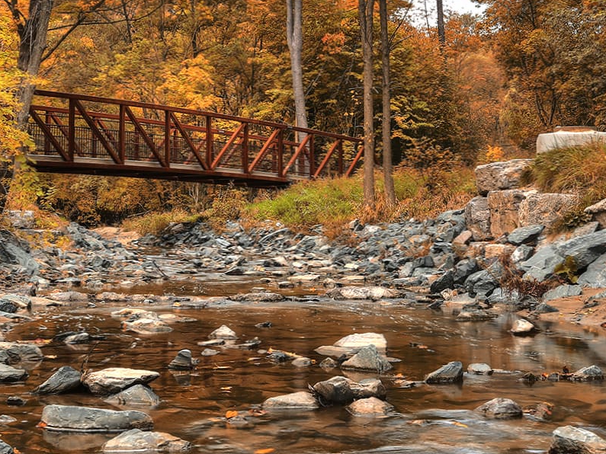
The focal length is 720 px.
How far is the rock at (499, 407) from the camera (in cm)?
354.1
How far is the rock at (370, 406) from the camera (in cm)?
369.9
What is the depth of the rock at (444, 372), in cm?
434.4
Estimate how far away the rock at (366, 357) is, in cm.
472.7
